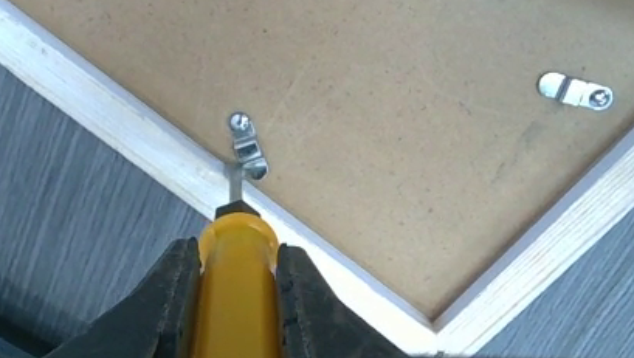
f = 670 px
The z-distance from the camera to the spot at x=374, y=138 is 0.219 m.
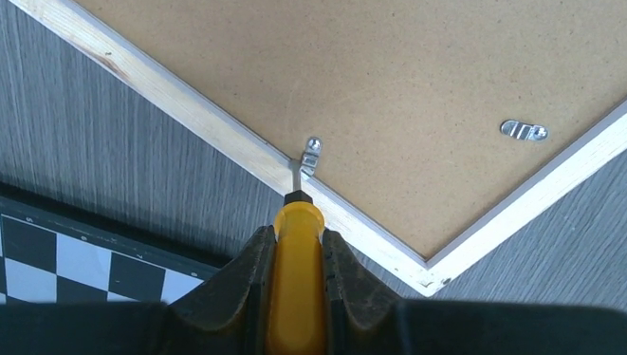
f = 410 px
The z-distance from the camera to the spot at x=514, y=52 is 0.184 m.
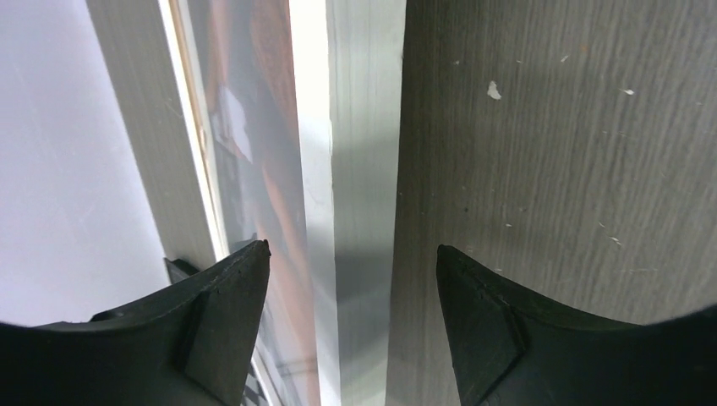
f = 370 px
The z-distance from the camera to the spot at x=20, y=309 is 0.482 m.
